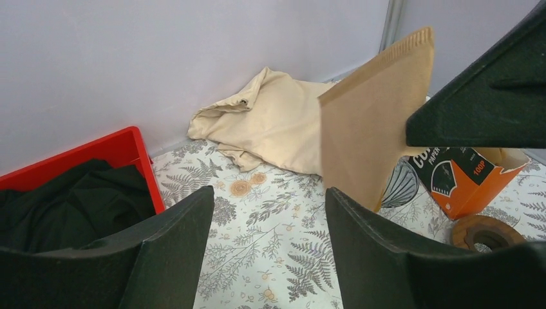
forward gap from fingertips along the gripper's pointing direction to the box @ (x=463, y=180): 0.15 meters
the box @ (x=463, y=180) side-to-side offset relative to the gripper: 0.28 meters right
